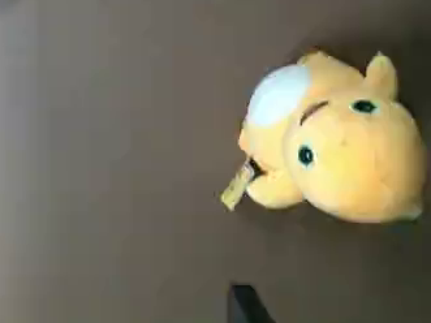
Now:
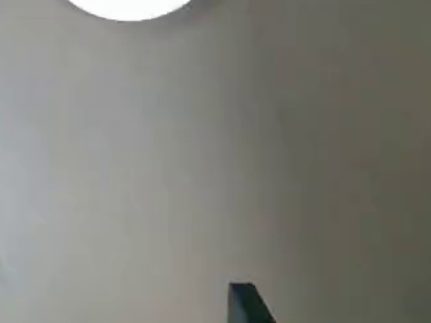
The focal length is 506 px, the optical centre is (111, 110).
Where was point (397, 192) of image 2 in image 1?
[132, 195]
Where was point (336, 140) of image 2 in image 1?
[90, 140]
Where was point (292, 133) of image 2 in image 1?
[55, 125]
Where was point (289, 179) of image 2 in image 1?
[47, 162]
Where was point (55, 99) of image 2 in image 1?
out of view
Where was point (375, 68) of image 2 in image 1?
[131, 89]
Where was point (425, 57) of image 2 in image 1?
[171, 91]
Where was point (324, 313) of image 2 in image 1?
[58, 280]
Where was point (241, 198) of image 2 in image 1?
[6, 168]
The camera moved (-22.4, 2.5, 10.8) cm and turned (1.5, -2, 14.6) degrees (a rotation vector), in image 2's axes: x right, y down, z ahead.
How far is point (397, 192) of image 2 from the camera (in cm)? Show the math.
Match in image 1: (132, 195)
Lens distortion: small
With the camera's turn undone = (132, 195) rotated by (-1.5, 2, -14.6) degrees = (172, 198)
Disparity in x = 172 − 397 = -225 px
Pixels from centre = 172 − 111 = 61 px
Depth = (focal length × move right − pixels from centre × move ahead) ÷ disparity = (506 × (-22.4) − 61 × 10.8) ÷ (-225) = (-11334.4 − 658.8) ÷ (-225) = -11993.2 ÷ (-225) = 53.3 cm
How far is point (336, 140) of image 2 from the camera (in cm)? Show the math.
Match in image 1: (90, 140)
Lens distortion: small
With the camera's turn undone = (90, 140) rotated by (-1.5, 2, -14.6) degrees = (117, 155)
Disparity in x = 117 − 336 = -219 px
Pixels from centre = 117 − 111 = 6 px
Depth = (focal length × move right − pixels from centre × move ahead) ÷ disparity = (506 × (-22.4) − 6 × 10.8) ÷ (-219) = (-11334.4 − 64.8) ÷ (-219) = -11399.2 ÷ (-219) = 52.1 cm
